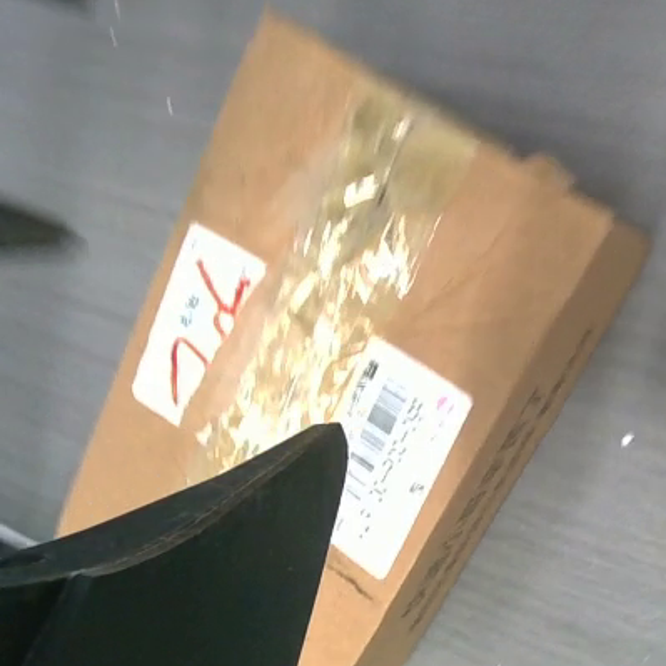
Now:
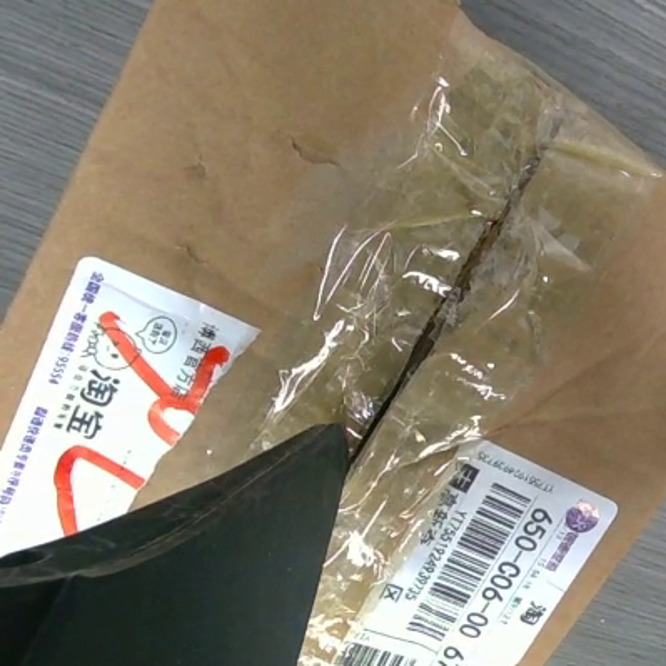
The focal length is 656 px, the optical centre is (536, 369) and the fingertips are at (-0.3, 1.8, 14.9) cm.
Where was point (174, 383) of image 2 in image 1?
[226, 300]
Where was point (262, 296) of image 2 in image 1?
[268, 247]
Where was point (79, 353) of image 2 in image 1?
[185, 283]
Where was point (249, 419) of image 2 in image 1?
[259, 324]
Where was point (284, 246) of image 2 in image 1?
[279, 217]
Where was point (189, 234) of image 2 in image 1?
[238, 212]
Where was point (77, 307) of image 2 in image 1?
[186, 259]
